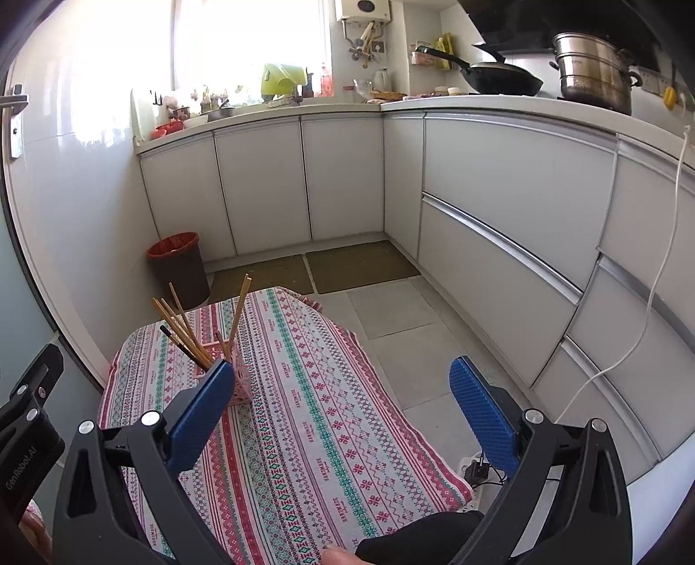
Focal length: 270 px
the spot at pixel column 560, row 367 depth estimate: 464 millimetres
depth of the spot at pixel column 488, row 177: 615 millimetres
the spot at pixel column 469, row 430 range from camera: 593 millimetres
